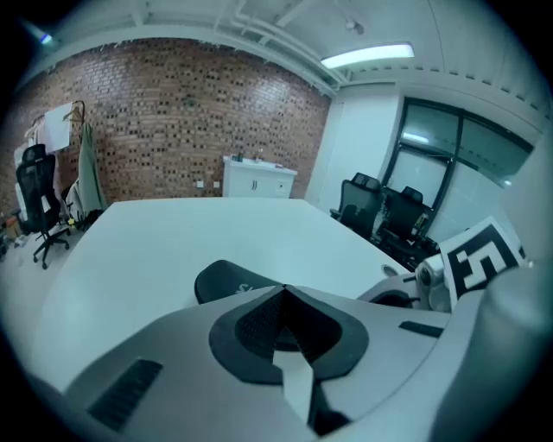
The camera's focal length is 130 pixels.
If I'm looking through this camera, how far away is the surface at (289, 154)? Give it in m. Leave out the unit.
2.18
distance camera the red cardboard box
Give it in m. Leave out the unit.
Not in this picture
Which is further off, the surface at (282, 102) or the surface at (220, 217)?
surface at (282, 102)
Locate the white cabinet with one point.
(257, 176)
